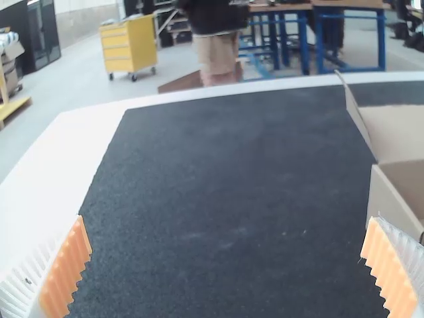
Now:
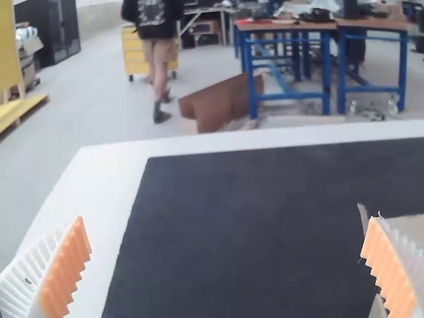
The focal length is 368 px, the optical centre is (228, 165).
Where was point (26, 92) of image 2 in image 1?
[9, 97]
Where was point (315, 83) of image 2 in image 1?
[294, 69]
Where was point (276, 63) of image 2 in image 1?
[254, 53]
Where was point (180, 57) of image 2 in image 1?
[159, 54]
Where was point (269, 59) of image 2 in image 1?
[248, 50]
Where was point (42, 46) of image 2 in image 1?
[23, 50]
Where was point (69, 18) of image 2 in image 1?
[48, 24]
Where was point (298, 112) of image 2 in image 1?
hidden
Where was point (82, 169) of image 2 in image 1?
[60, 127]
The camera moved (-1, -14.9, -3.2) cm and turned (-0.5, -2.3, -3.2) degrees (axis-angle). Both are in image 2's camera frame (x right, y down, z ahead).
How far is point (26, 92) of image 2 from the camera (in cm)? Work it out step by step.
Match in image 1: (9, 97)
Lens distortion: too large to triangulate
Depth by eye ≈ 529.8 cm
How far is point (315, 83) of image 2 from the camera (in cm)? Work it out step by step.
Match in image 1: (294, 69)
Lens distortion: too large to triangulate
Depth by eye ≈ 426.8 cm
